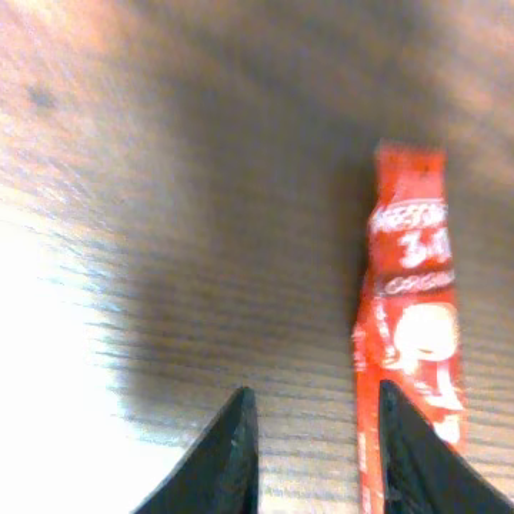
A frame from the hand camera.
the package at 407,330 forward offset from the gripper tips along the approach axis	0.033 metres
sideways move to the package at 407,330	Right 0.027 metres
